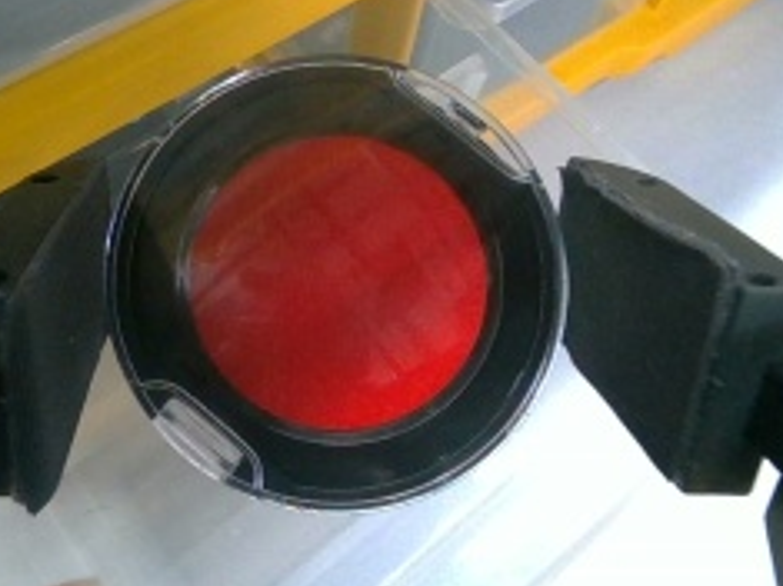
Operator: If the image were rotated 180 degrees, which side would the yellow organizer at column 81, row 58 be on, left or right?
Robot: Right
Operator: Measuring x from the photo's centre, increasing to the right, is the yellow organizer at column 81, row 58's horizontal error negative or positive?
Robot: Negative
